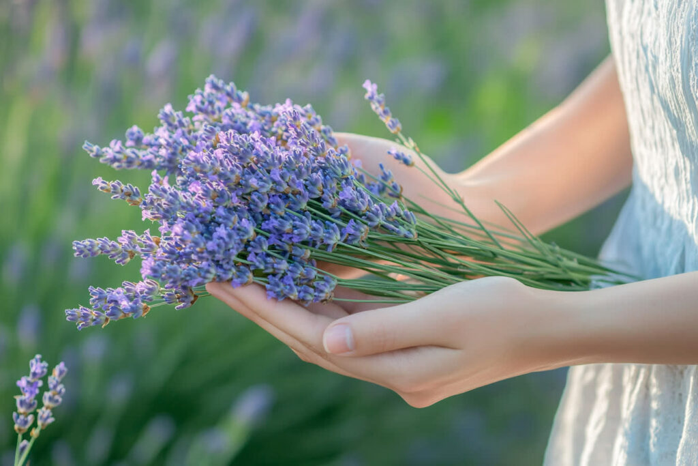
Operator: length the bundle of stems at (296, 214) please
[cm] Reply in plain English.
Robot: In real life, the bundle of stems at (296, 214) is about 27.0 centimeters long.
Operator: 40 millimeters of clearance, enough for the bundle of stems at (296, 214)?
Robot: Nope.
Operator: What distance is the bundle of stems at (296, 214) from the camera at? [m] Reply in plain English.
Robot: In this image, the depth of the bundle of stems at (296, 214) is roughly 0.455 meters.
